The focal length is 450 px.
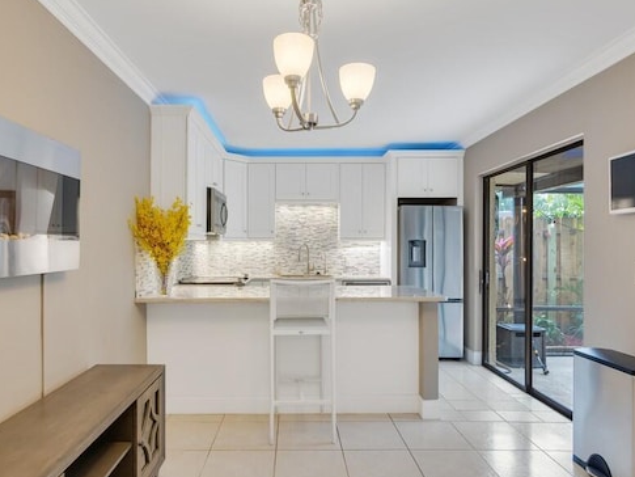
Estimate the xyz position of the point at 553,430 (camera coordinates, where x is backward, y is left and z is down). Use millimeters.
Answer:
(-3348, -1699, 1392)

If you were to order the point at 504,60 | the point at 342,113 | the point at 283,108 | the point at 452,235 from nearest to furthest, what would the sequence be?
the point at 283,108, the point at 504,60, the point at 342,113, the point at 452,235

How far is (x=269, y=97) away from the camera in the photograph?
83.4 inches

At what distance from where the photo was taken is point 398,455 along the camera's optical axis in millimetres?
2869

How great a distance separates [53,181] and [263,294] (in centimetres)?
199

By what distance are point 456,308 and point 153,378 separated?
3.86 metres

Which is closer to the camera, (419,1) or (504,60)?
(419,1)

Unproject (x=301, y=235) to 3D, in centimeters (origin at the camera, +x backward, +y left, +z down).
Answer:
(-614, 23, -4)

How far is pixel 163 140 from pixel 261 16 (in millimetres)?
1609

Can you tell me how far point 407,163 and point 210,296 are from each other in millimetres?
3215

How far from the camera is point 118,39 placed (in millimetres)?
2634

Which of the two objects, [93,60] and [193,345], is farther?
[193,345]

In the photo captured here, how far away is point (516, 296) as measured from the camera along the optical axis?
4.45 meters

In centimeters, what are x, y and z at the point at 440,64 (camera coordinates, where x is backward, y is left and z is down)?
(-313, -83, -118)

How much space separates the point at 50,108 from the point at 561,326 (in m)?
3.99

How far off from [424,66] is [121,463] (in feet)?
9.91

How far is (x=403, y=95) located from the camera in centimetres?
375

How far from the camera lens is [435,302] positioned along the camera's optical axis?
11.5 ft

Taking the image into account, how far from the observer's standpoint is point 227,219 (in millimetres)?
5209

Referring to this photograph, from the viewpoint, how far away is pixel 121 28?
2.49m

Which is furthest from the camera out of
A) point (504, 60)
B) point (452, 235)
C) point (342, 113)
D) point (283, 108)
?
point (452, 235)

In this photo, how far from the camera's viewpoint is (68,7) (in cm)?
218

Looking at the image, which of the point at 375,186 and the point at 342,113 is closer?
the point at 342,113
